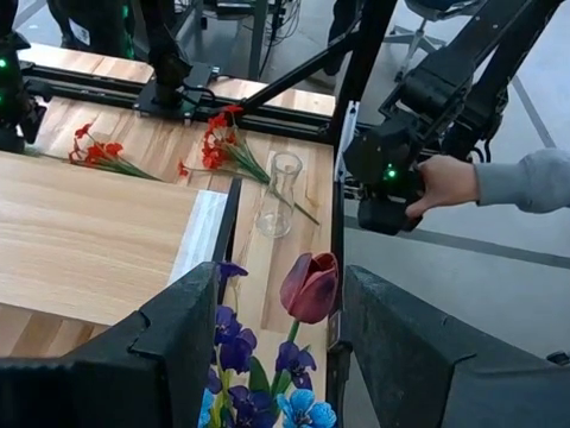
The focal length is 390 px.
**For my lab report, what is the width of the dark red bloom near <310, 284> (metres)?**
0.032

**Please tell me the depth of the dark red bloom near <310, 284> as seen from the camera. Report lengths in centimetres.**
23.5

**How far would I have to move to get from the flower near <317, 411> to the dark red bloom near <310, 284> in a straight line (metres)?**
0.070

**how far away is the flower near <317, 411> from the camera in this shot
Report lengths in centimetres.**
21.1

